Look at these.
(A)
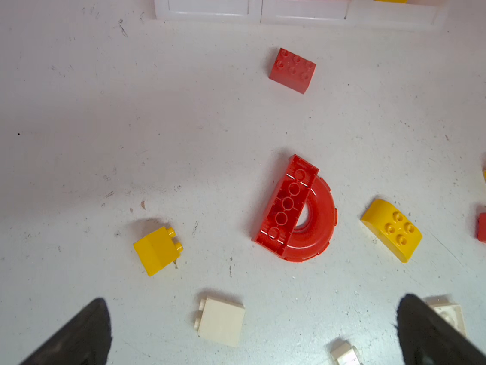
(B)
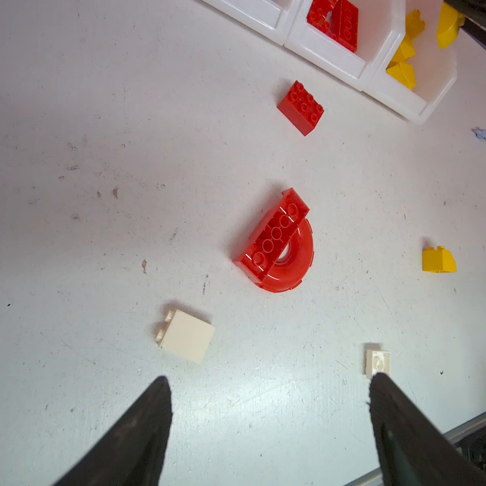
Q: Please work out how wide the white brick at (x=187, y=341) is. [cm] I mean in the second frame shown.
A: 4.4
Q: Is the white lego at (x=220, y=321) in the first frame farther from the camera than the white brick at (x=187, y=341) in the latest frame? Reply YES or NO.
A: YES
